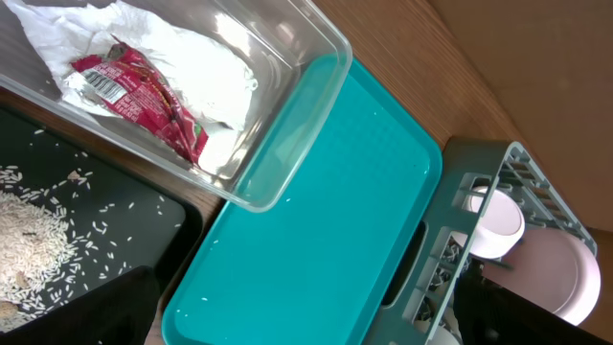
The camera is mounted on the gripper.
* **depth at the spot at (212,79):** 30 cm
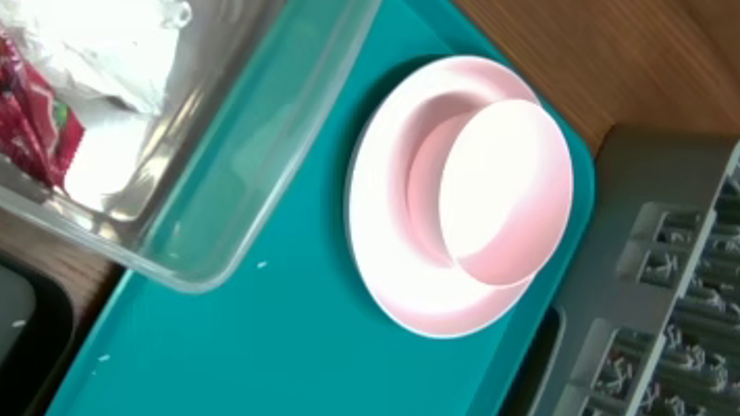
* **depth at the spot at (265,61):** 36 cm
